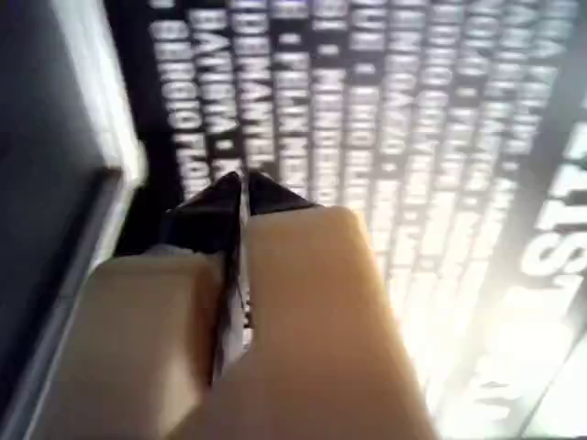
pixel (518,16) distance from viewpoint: 53 centimeters
